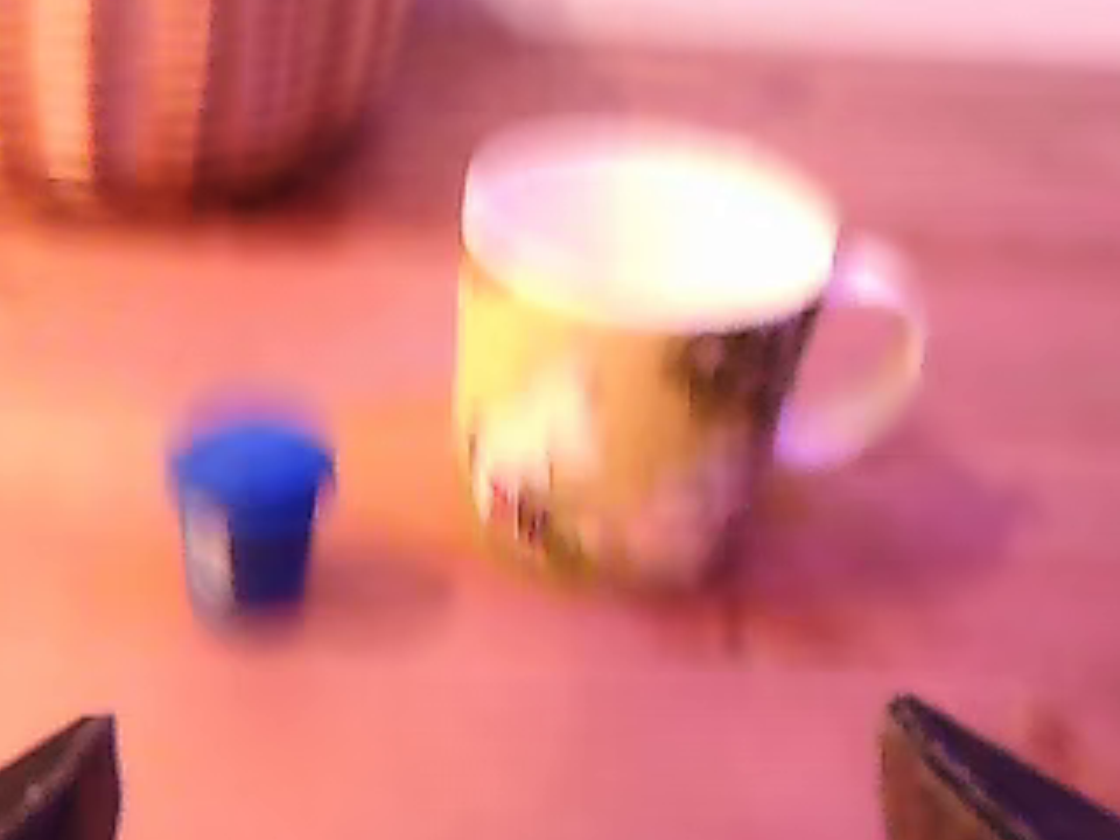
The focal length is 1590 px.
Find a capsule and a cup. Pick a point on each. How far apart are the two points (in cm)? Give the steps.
Capsule: pixel (250, 512), depth ≈ 31.4 cm
Cup: pixel (642, 351), depth ≈ 31.9 cm
Gap in the image plane ≈ 8.5 cm
Depth gap = 31.9 - 31.4 = 0.5 cm
Straight-line distance = √(gap in the image plane² + depth gap²) = √(8.5² + 0.5²) = 8.5 cm
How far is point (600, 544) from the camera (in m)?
0.352
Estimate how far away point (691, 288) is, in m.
0.377
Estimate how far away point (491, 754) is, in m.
0.315
